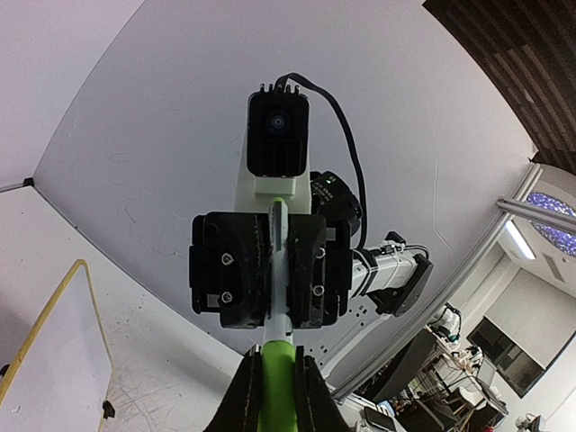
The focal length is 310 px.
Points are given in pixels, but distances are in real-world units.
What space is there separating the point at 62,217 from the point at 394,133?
81.4 cm

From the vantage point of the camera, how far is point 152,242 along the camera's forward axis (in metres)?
0.679

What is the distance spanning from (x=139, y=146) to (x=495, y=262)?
6015 mm

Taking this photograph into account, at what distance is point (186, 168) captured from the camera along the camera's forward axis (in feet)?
2.146

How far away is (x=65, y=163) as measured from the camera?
0.632m

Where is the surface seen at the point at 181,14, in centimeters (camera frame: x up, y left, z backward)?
(44.7, 22.6, -57.9)

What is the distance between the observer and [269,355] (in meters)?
0.086

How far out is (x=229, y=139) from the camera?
643 millimetres

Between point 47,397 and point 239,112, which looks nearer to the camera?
point 47,397

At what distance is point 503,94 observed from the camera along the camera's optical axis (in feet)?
6.175

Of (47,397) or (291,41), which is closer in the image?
(47,397)

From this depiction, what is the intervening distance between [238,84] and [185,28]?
189 mm

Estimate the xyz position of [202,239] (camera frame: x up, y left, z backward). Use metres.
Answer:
(-0.019, 0.049, -0.189)

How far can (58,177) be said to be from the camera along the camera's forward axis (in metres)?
0.636

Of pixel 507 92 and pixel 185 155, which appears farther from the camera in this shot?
pixel 507 92

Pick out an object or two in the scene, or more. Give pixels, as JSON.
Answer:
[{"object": "white barrel", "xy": [280, 226]}]

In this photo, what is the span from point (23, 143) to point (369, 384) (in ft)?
4.597

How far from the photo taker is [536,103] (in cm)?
162.0
